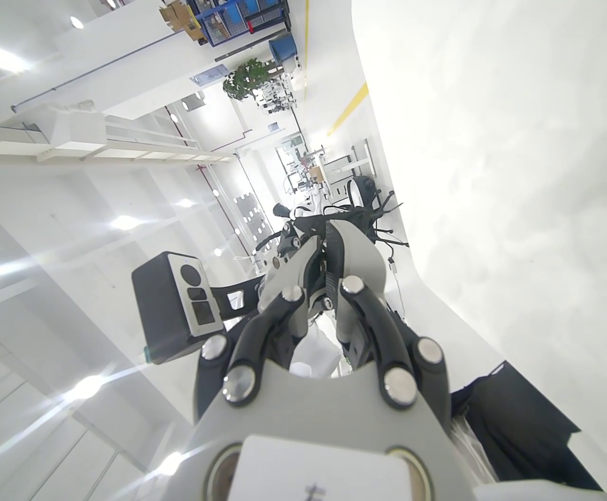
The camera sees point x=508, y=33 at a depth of 0.16 m.
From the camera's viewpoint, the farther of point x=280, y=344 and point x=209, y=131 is point x=209, y=131.
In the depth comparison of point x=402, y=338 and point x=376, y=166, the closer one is point x=402, y=338.
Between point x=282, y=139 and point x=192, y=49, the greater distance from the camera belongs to point x=282, y=139.
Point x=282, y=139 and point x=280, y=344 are 7.43 m apart.
